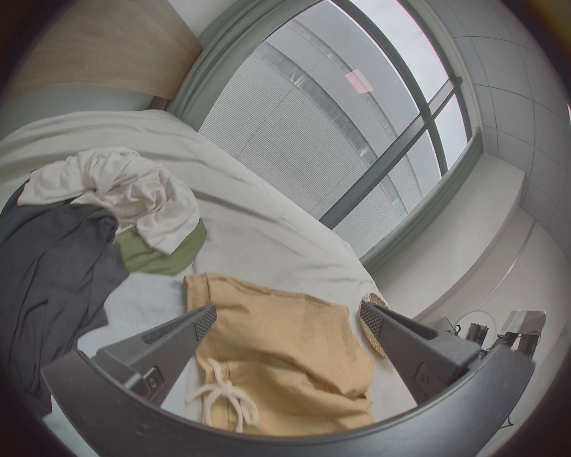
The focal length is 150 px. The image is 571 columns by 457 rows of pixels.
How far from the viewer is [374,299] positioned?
0.57 metres

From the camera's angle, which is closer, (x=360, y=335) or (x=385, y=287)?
(x=360, y=335)

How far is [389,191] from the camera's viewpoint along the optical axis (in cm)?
134.8

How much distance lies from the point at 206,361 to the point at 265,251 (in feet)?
1.02

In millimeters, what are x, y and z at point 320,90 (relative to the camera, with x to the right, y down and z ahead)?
(258, -1027, 886)

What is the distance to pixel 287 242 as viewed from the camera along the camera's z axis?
560mm

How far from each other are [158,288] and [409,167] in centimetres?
192.2

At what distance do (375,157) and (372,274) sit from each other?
1.44 meters

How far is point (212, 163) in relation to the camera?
597mm

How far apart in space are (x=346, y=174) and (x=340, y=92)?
0.70 metres

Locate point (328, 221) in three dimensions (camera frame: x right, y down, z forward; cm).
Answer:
(41.6, -7.6, 146.9)

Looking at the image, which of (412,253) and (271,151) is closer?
(271,151)

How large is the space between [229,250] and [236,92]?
1.11 meters

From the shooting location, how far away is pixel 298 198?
1365 millimetres

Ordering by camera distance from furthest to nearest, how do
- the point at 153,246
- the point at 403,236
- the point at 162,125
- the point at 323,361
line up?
the point at 403,236, the point at 162,125, the point at 323,361, the point at 153,246

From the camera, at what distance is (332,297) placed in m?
0.48

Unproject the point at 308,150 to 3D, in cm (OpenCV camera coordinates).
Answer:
(18.0, -63.0, 114.1)

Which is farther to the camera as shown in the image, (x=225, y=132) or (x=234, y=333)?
(x=225, y=132)

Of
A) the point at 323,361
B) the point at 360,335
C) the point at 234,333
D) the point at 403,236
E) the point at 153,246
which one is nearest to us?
the point at 234,333

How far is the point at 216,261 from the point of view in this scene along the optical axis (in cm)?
28.5

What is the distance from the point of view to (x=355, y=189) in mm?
1364

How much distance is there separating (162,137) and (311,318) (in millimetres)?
784

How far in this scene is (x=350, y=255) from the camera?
4.132 ft
